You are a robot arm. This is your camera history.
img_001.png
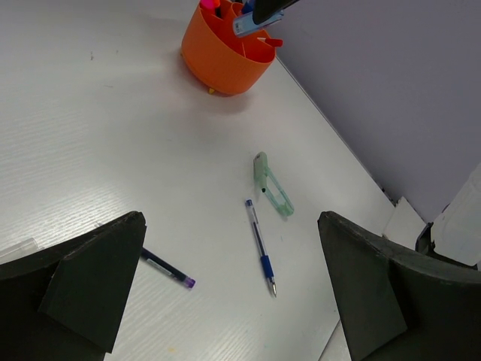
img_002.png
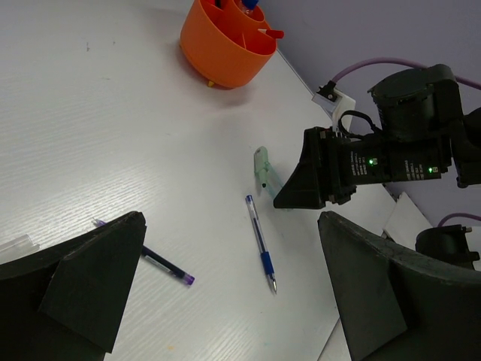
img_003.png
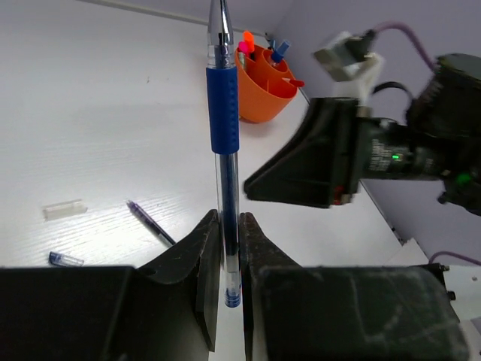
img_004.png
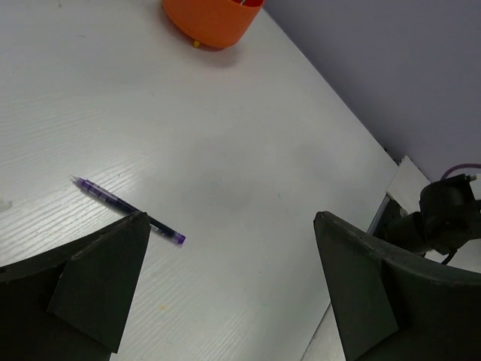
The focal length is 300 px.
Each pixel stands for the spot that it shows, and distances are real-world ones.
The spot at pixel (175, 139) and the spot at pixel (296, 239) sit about 7.9 inches from each other.
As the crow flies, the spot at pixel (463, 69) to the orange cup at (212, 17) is 19.6 inches.
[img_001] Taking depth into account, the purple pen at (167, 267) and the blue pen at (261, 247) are 5.4 inches apart.
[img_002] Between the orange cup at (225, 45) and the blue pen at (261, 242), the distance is 11.4 inches.
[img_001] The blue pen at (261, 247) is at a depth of 15.8 inches.
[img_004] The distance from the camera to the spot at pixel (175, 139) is 14.1 inches.
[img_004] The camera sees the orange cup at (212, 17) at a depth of 16.7 inches.
